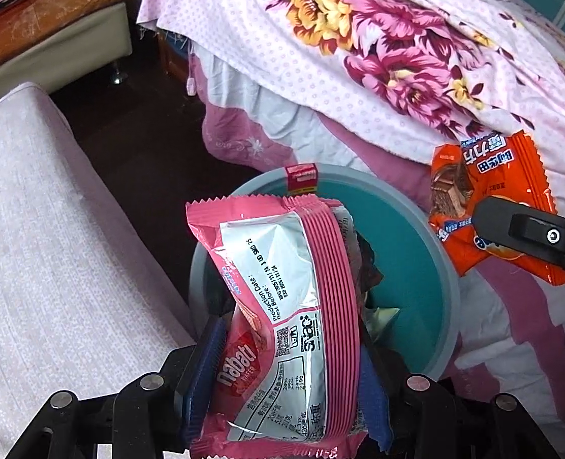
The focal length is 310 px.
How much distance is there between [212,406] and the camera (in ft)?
0.30

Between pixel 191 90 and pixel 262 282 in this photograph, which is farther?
pixel 191 90

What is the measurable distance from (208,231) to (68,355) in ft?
0.39

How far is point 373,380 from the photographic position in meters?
0.08

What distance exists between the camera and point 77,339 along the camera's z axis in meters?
0.14

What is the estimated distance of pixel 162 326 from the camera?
15.8 centimetres

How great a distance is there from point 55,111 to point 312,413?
0.38 meters

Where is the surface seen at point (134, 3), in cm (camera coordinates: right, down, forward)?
(-52.9, -82.5, 81.5)

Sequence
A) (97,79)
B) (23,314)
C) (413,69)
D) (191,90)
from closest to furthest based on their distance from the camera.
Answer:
(23,314) → (413,69) → (191,90) → (97,79)

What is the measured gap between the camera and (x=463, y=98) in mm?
216

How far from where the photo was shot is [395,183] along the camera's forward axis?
341 mm

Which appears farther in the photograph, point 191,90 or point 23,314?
point 191,90

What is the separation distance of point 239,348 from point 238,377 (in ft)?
0.03

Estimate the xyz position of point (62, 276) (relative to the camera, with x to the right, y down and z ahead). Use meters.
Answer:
(-0.136, 0.027, 0.156)

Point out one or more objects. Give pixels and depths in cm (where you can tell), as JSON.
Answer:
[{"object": "pink wafer wrapper", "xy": [286, 323], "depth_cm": 9.8}, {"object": "pink-covered bench", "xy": [12, 247]}, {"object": "floral bedspread", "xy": [393, 44], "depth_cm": 25.8}]

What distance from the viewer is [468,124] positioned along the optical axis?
0.798 ft

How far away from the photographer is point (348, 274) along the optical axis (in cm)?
10.2

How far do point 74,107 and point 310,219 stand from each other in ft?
3.99
